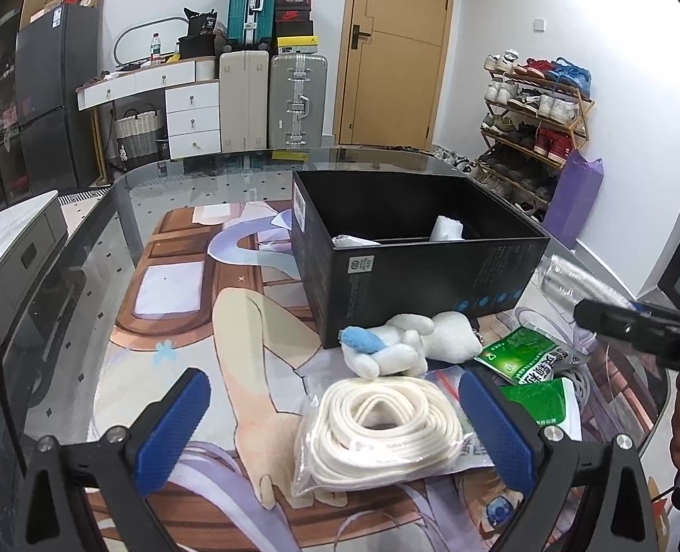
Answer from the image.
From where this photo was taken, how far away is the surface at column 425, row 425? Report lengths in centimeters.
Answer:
11.3
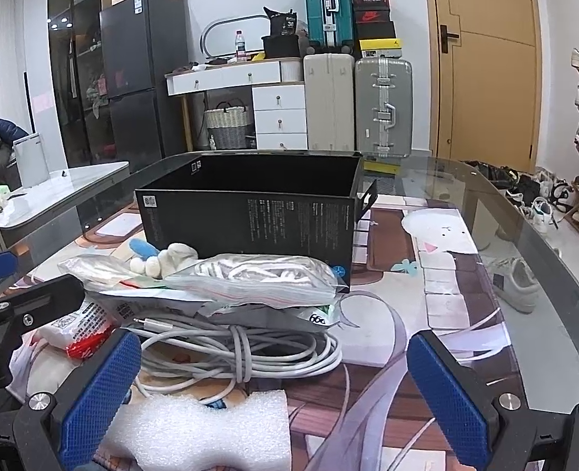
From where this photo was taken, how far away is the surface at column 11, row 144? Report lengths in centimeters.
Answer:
132.3
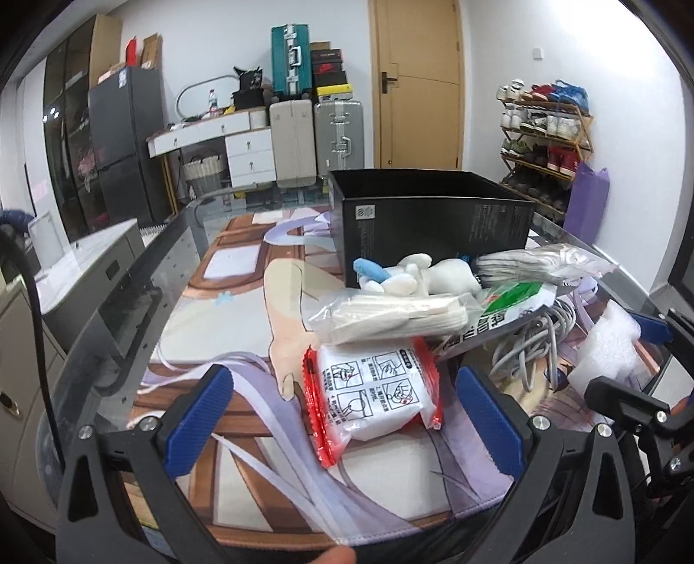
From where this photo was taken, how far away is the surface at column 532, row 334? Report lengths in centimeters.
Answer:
11.4
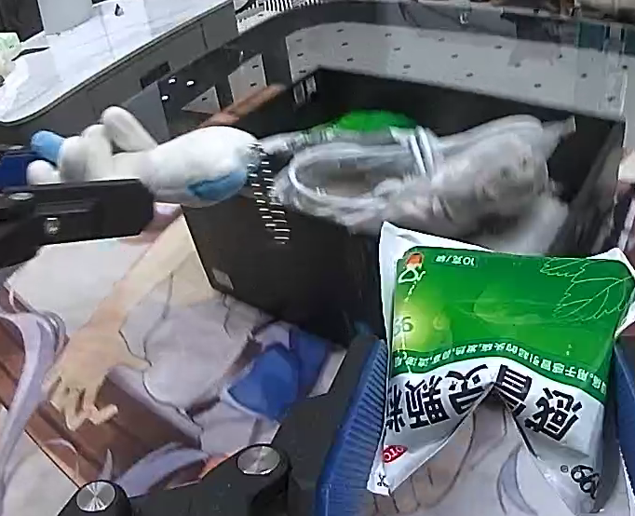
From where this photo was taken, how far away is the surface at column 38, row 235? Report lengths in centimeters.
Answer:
16.4
